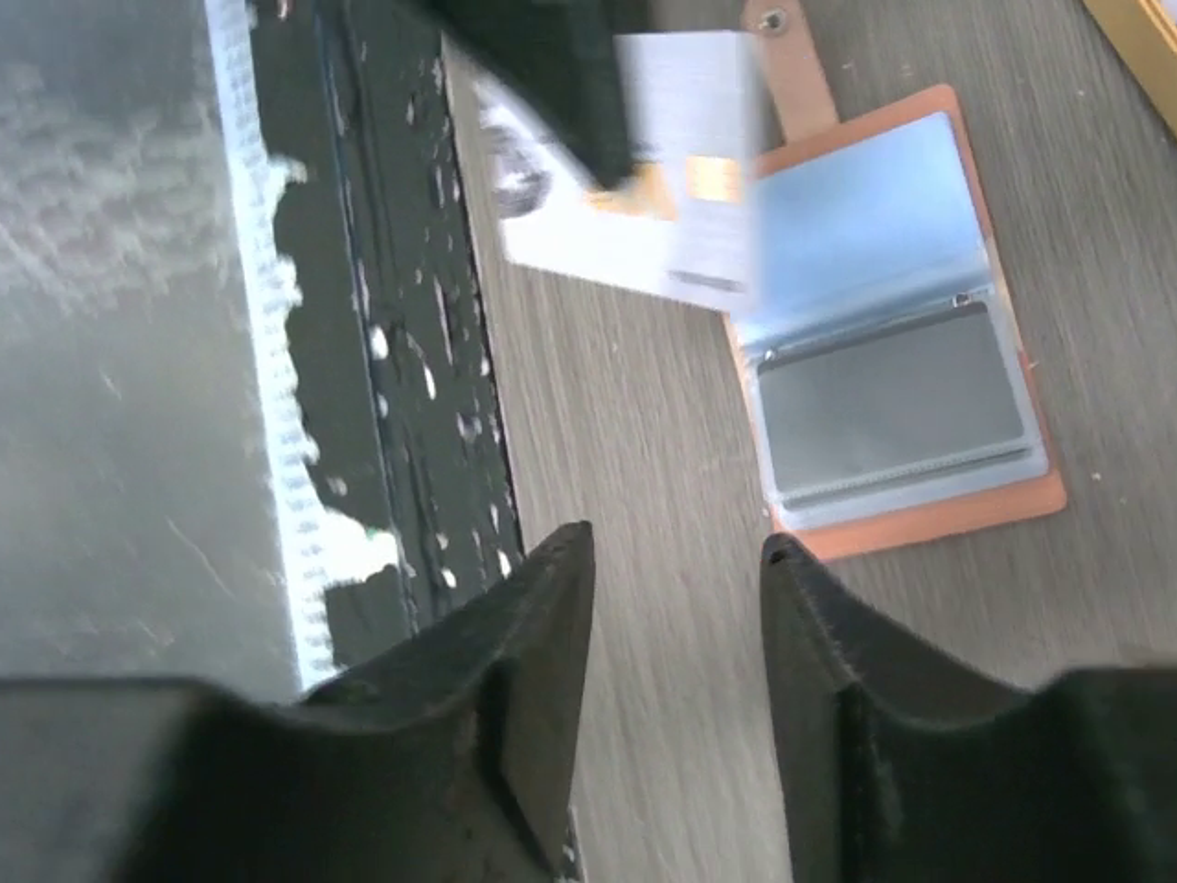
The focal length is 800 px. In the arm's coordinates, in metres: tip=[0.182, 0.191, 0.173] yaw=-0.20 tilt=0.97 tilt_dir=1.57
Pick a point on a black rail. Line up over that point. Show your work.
Black rail: pixel (346, 368)
Spot straight below the gripper: (797, 525)
Error right in the picture: about -0.211 m
Error up in the picture: about 0.070 m
Picture right, in the arm's axes = (cos(yaw), sin(yaw)) = (cos(-0.20), sin(-0.20)) = (0.980, -0.199)
Picture up, in the arm's axes = (-sin(yaw), cos(yaw)) = (0.199, 0.980)
Move = error right * picture right + error up * picture up = -0.211 * (0.980, -0.199) + 0.070 * (0.199, 0.980) = (-0.193, 0.111) m
Target = tip + move = (0.182, 0.191) + (-0.193, 0.111) = (-0.011, 0.302) m
Distance to move = sqrt((-0.193)^2 + 0.111^2) = 0.223 m
Lined up before the move (within 0.02 m)? 0.223 >= 0.02, so no
